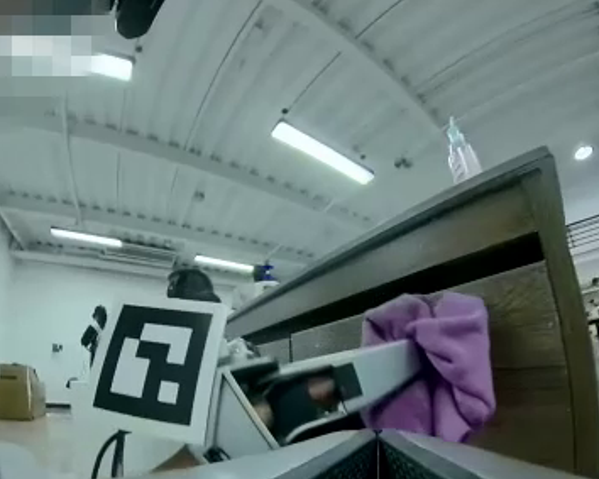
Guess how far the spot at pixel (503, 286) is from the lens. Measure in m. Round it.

Looks like 0.15 m.

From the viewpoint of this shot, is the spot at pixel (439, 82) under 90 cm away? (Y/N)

N

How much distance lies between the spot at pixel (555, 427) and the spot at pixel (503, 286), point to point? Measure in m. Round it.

Roughly 0.11 m in a straight line.

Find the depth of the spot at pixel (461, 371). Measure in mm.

Roughly 120 mm from the viewpoint.

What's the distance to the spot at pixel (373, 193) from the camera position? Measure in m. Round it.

Looks like 3.61 m.

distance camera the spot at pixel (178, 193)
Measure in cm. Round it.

Close to 365 cm.

